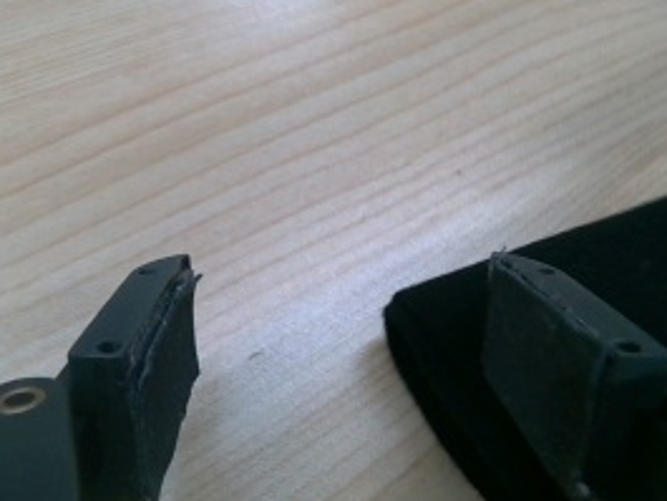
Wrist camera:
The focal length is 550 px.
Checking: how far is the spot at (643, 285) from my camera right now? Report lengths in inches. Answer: approx. 5.1 in
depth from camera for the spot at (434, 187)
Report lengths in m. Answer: approx. 0.159 m
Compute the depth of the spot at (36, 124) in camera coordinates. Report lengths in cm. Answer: approx. 15.0 cm
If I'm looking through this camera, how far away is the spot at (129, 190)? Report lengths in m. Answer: approx. 0.144 m
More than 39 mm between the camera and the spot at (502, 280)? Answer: yep
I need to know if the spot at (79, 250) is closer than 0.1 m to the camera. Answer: nope
